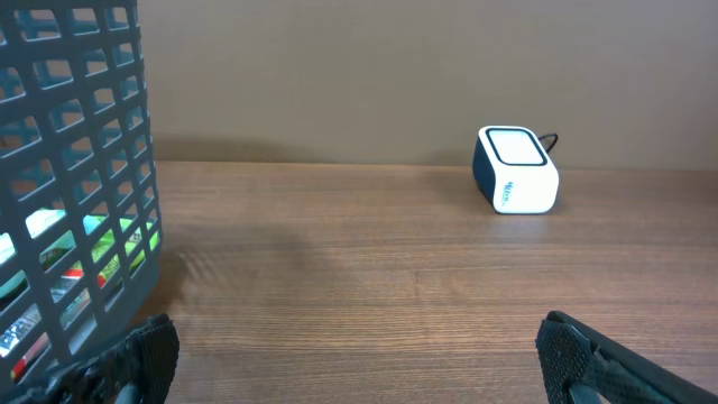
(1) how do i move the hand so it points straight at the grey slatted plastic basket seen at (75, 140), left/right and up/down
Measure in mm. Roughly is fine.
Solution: 165 millimeters to the left, 12 millimeters up
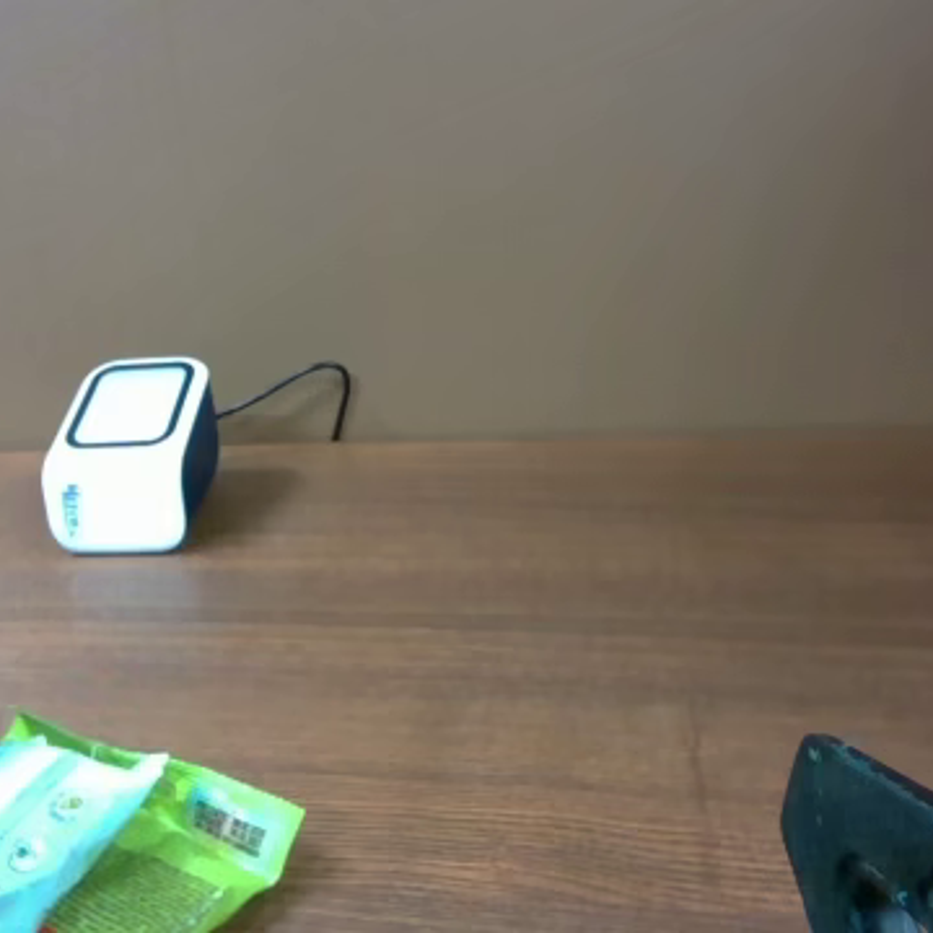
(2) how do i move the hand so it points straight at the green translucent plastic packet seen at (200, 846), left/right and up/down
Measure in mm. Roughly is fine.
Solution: 63 millimeters to the left, 167 millimeters down
